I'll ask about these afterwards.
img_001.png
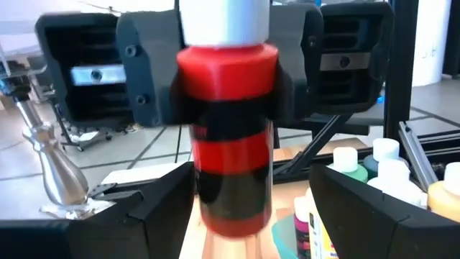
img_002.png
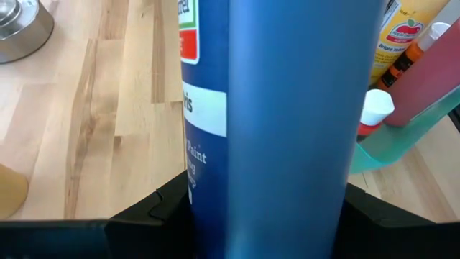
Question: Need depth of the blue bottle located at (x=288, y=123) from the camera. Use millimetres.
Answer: 48mm.

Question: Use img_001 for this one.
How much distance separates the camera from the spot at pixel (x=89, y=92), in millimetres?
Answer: 134mm.

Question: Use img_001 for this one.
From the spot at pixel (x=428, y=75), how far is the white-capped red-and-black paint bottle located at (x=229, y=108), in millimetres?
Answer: 4854mm.

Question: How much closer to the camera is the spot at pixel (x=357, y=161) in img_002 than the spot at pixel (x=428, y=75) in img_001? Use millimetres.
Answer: 3436mm.

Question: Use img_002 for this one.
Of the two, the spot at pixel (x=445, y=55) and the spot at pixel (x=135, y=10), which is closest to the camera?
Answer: The spot at pixel (x=445, y=55).

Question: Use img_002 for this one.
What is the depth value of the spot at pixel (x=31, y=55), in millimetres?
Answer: 343mm.

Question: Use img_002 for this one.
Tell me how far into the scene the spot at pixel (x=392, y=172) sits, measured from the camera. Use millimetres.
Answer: 281mm.

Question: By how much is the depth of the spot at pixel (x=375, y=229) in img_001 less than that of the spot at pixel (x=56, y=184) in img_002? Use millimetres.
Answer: 196mm.

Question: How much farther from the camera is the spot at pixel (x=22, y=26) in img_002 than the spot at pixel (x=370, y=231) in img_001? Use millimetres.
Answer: 261mm.

